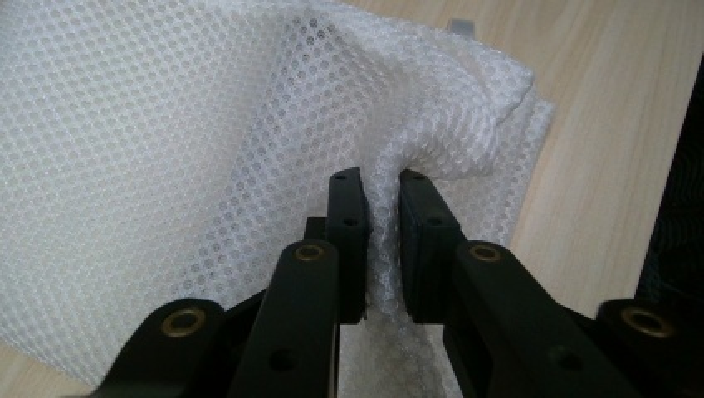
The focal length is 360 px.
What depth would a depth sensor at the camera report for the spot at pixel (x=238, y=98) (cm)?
14.2
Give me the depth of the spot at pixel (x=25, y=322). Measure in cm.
13.0
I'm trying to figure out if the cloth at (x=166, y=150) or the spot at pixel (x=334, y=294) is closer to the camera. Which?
spot at pixel (x=334, y=294)
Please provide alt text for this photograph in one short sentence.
A black gripper pinches a fold of white mesh fabric on a light wood-grain table.
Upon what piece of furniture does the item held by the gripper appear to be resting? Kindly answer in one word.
Table
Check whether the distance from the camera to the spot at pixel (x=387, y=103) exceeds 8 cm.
yes
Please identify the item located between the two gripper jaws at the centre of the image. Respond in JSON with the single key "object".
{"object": "white mesh fabric"}
